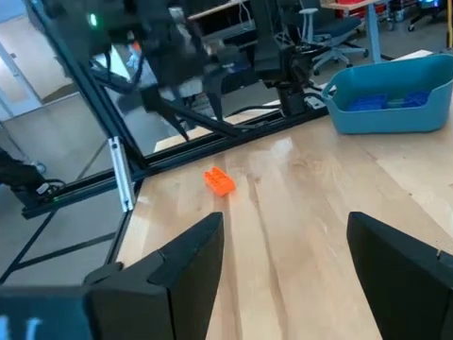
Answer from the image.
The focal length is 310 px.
> fingertips to the small orange block, forward component along the approach axis only? Reply in plain English.
The axial distance from the jaws to the small orange block is 37.6 cm.
> how much left or right till im lined up with the small orange block
Reply in plain English.
The off-center distance of the small orange block from the gripper centerline is 7.2 cm left.
